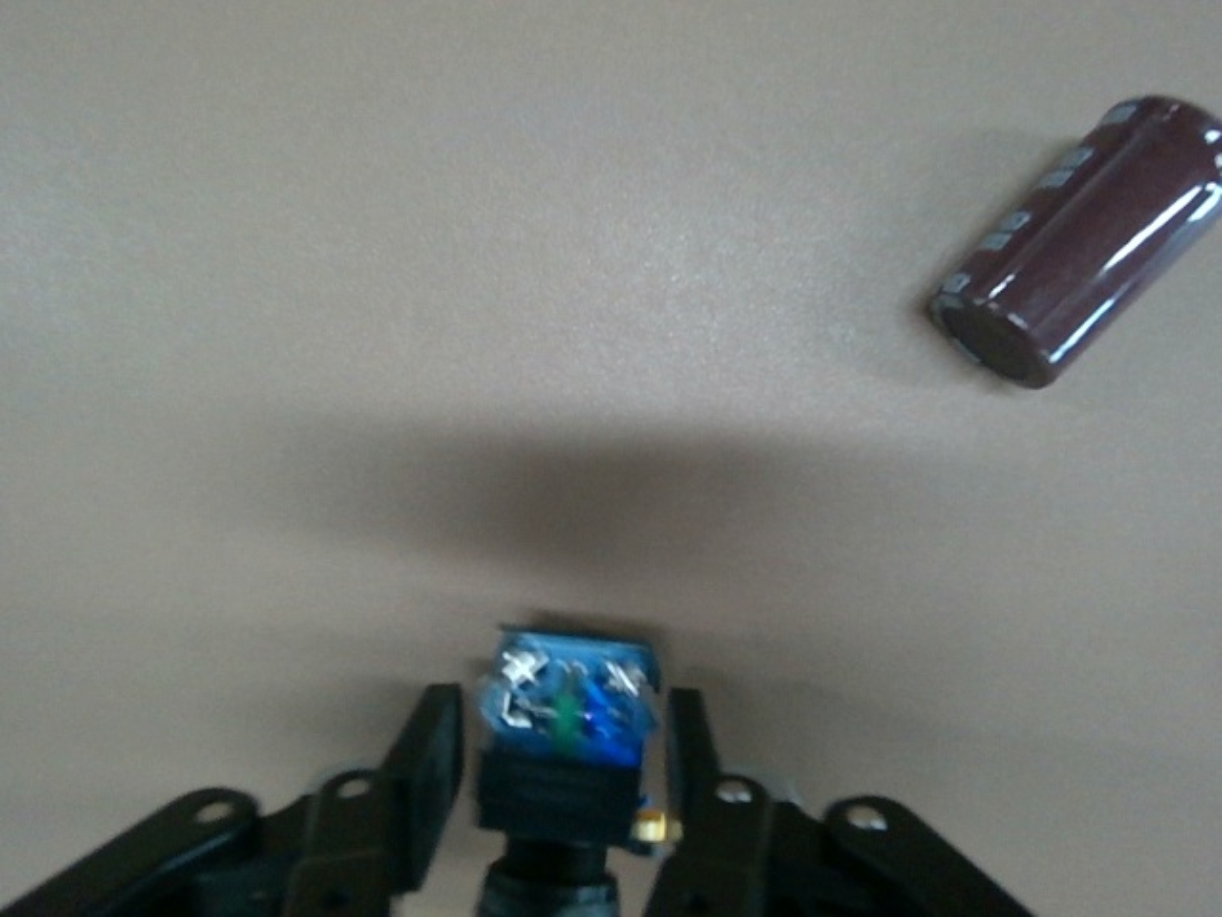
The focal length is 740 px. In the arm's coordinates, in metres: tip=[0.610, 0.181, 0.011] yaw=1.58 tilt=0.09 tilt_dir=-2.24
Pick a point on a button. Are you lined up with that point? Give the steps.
Button: pixel (566, 725)
Spot straight below the gripper: (567, 730)
Offset right in the image ≈ 0.000 m
Offset up in the image ≈ 0.004 m
Image right, in the arm's axes = (cos(yaw), sin(yaw)) = (cos(1.58), sin(1.58)) = (-0.009, 1.000)
Image up, in the arm's axes = (-sin(yaw), cos(yaw)) = (-1.000, -0.009)
Move = offset right × image right + offset up × image up = 0.000 × (-0.009, 1.000) + 0.004 × (-1.000, -0.009) = (-0.004, 0.000) m
Goal = tip + move = (0.610, 0.181) + (-0.004, 0.000) = (0.606, 0.181) m
Length of the move = √((-0.004)² + 0.000²) = 0.004 m
Lined up (within 0.02 m)? 0.004 < 0.02, so yes
